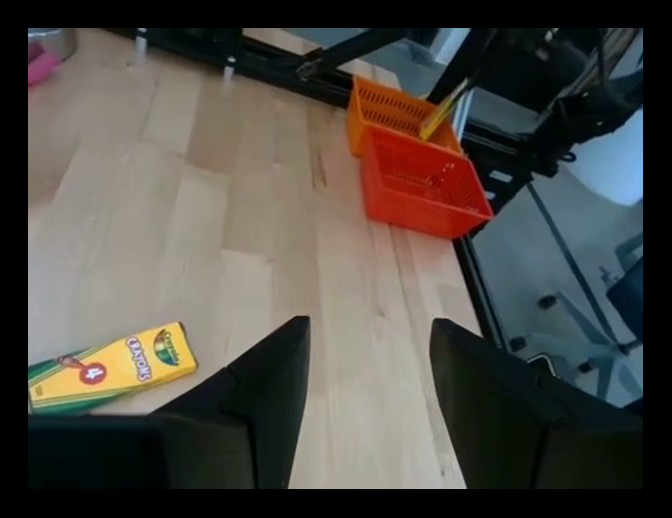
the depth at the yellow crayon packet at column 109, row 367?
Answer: The range from the camera to the yellow crayon packet at column 109, row 367 is 27.3 centimetres.
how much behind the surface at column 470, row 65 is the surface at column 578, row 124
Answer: The depth gap between the surface at column 470, row 65 and the farther surface at column 578, row 124 is 9.8 centimetres.
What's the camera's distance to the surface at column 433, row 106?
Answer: In this image, the depth of the surface at column 433, row 106 is roughly 61.6 centimetres.
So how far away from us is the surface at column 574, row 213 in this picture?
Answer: By my estimate, the surface at column 574, row 213 is 280.1 centimetres from the camera.
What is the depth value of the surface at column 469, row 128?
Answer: The surface at column 469, row 128 has a depth from the camera of 73.0 centimetres.
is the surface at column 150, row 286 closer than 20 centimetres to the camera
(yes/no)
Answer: No
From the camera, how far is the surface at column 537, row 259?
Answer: From where the picture was taken, the surface at column 537, row 259 is about 225.8 centimetres away.
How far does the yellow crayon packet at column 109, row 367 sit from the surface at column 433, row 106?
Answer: Measured point to point, the surface at column 433, row 106 and the yellow crayon packet at column 109, row 367 are 54.2 centimetres apart.
